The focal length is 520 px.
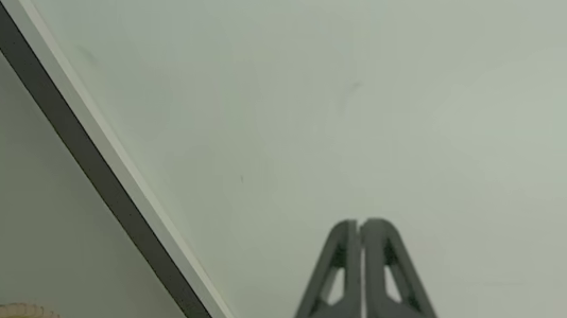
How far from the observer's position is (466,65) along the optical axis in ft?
1.75

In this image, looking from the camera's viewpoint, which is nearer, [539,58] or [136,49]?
[539,58]

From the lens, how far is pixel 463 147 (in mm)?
576

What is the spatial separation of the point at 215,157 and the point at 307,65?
174 millimetres

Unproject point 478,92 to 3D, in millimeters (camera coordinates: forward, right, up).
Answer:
(543, 211, 73)

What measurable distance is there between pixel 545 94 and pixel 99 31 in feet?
1.64

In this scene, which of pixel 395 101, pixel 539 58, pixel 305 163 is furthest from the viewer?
pixel 305 163

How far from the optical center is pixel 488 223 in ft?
2.02

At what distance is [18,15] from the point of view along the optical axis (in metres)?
0.62

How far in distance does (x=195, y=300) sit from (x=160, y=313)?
52 millimetres

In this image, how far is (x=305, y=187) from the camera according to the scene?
652mm

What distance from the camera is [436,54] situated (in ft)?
1.76

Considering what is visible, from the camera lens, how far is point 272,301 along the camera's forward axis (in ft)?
2.50

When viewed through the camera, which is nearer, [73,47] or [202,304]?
[73,47]

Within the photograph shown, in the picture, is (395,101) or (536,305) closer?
(395,101)

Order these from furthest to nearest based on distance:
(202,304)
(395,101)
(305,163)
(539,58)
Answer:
1. (202,304)
2. (305,163)
3. (395,101)
4. (539,58)

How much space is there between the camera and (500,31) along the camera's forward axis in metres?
0.51

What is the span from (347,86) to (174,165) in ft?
0.83

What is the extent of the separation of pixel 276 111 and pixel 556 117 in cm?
31.5

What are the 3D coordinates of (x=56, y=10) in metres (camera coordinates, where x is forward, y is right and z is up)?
(0.617, -0.250, 0.166)

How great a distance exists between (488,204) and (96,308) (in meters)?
0.51

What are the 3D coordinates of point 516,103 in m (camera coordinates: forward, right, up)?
(0.538, 0.253, 0.062)

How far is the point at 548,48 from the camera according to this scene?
19.85 inches
